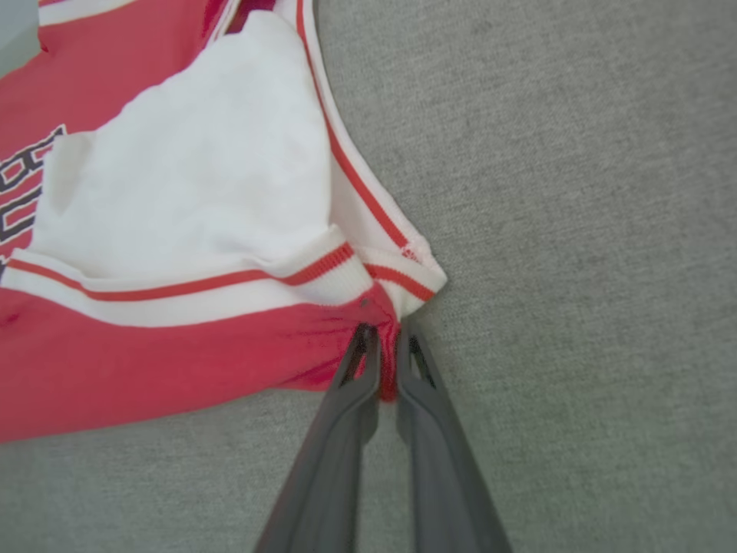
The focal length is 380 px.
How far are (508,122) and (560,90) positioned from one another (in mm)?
18

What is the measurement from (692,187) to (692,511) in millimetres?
81

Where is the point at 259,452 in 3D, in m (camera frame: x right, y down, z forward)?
(-0.037, 0.060, 0.131)

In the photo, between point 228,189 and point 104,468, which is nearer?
point 228,189

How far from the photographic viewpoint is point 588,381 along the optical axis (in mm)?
96

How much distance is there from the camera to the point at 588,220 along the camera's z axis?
0.102m

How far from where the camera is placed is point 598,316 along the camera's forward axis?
0.320ft

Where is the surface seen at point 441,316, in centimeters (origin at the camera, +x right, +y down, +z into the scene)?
(2.2, 1.2, 11.2)

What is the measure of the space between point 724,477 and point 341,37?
18.0 centimetres

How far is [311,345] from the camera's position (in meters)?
0.119

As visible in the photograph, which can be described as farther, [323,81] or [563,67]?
[323,81]

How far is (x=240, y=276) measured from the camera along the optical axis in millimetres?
121

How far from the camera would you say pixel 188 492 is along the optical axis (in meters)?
0.140

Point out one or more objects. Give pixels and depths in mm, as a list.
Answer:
- white sleeve [209, 177]: 133 mm

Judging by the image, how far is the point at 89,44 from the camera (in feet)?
0.637

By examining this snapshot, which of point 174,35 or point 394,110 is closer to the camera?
point 394,110

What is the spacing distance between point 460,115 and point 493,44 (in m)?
0.028

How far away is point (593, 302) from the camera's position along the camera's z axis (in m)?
0.098
